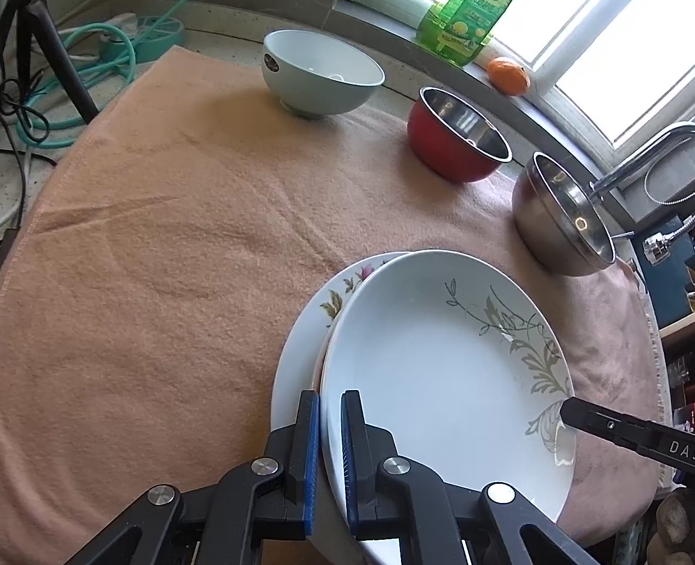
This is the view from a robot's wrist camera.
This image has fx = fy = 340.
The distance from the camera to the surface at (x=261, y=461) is 7.4 cm.
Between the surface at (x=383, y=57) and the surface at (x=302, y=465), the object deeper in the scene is the surface at (x=383, y=57).
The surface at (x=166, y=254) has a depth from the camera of 16.9 cm.
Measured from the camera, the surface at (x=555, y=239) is 27.4 cm away.
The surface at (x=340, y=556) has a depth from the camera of 10.2 cm.
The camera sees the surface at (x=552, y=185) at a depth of 33.5 cm.
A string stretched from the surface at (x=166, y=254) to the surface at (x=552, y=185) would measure 39.4 cm.
